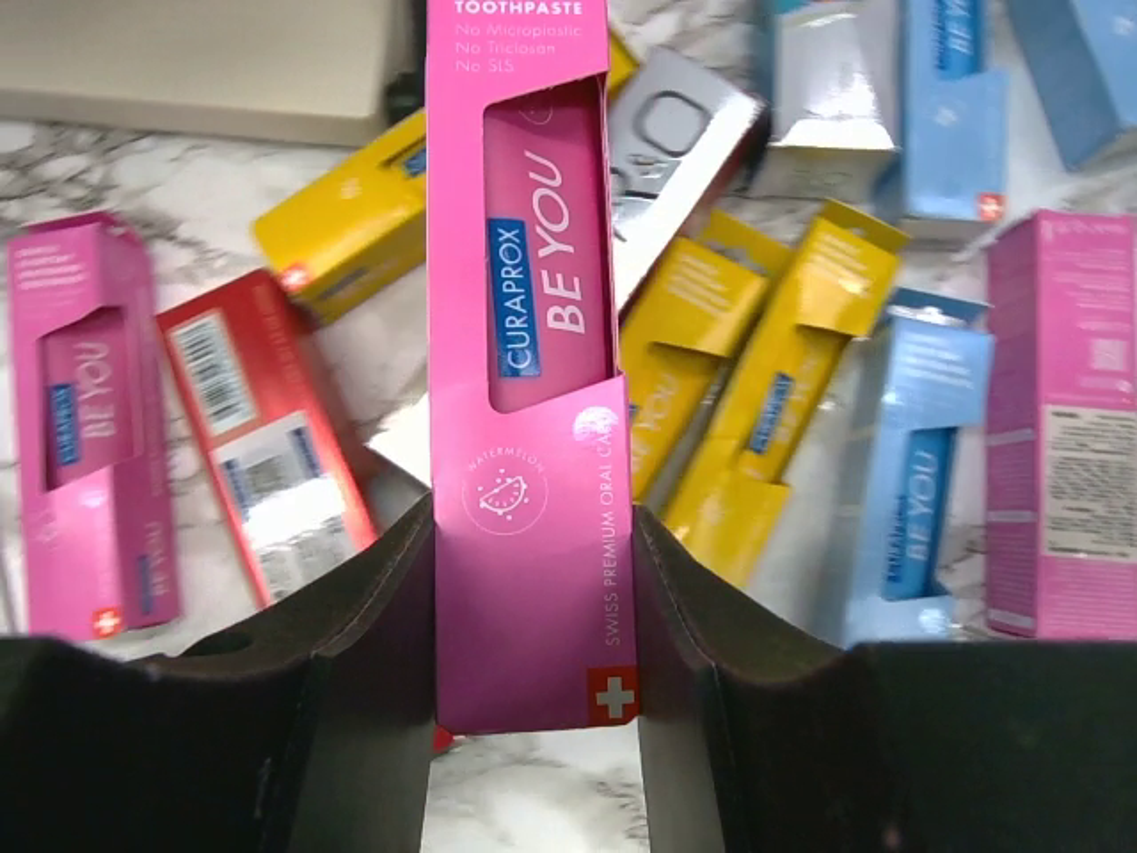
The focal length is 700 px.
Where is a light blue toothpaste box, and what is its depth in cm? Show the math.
Pixel: (946, 187)
Edge pixels: (901, 117), (1005, 124)
Span in the image = √((1005 - 901)² + (124 - 117)²) = 104 px
True span ≈ 4.0 cm
Depth = focal length × true span / span in the image = 700 × 4.0 / 104 = 26.9 cm
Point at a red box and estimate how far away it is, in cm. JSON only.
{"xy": [267, 413], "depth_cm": 24.8}
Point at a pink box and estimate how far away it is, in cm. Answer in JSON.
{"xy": [1059, 271], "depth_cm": 25.5}
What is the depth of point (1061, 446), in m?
0.247
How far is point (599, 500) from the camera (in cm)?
12.2
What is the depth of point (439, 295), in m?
0.125
